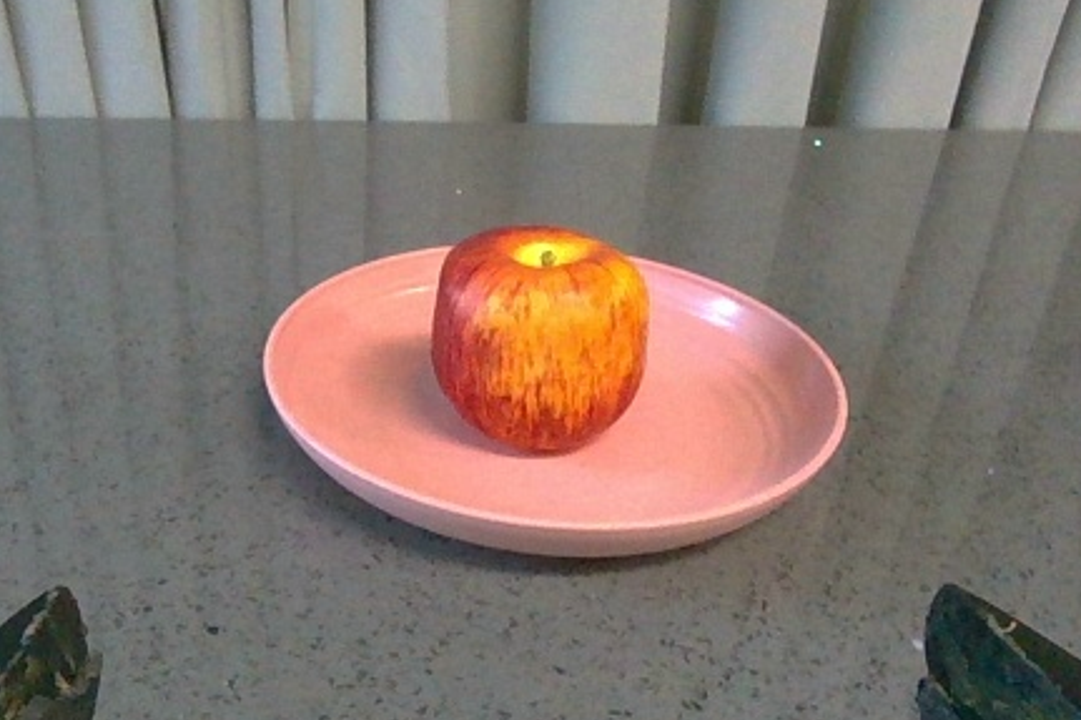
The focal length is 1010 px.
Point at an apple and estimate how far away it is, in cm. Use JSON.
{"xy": [540, 337], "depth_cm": 29.7}
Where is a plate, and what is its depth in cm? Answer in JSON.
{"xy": [728, 425], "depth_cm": 34.8}
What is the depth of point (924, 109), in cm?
71.6
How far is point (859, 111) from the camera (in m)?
0.731
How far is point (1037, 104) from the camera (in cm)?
72.2
